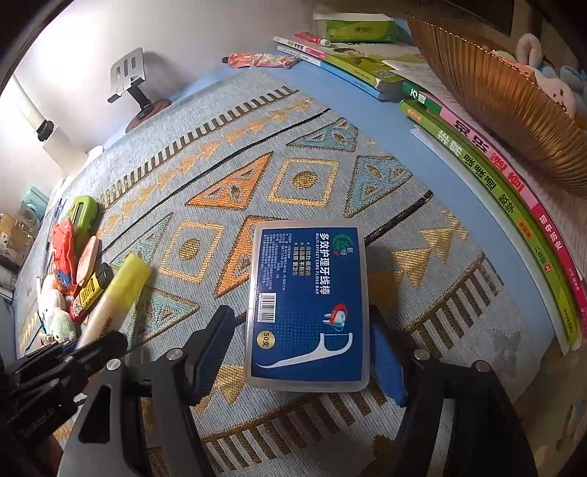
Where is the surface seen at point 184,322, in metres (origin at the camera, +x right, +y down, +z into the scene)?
(-0.075, 0.047, 0.131)

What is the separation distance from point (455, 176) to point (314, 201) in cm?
12.4

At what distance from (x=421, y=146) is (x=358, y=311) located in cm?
16.1

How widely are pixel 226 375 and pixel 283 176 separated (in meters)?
0.14

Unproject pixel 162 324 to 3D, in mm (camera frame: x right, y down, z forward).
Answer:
(-95, 52, 132)

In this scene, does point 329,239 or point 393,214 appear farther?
point 393,214

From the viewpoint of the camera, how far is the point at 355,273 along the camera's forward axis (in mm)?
102

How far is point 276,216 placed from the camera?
15.2cm

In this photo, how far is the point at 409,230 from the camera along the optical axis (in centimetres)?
13.6

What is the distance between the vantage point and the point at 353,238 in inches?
4.27

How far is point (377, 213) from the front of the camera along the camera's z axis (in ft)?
0.47

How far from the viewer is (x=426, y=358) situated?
0.07 meters

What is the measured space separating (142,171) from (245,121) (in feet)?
0.42

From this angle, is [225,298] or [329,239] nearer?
[329,239]

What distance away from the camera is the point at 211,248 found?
14.9 cm

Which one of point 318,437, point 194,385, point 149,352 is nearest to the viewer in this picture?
point 194,385

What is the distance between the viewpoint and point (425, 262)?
12.6 cm

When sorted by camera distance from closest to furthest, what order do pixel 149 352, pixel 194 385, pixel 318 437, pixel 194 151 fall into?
1. pixel 194 385
2. pixel 318 437
3. pixel 149 352
4. pixel 194 151

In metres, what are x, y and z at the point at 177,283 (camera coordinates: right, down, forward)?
(-0.085, 0.023, 0.142)

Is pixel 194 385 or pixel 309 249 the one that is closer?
pixel 194 385

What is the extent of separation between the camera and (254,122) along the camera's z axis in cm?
19.9

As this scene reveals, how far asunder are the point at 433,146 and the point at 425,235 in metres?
0.10
